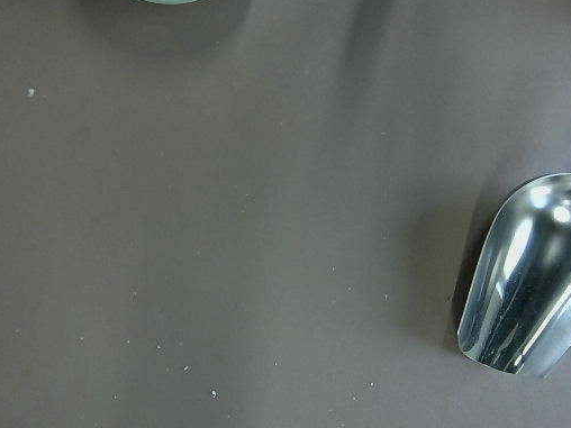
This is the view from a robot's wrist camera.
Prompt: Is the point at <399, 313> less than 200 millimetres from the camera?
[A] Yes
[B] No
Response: [B]

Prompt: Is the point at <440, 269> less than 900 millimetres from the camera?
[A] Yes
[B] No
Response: [A]

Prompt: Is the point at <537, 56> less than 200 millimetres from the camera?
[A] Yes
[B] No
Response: [B]

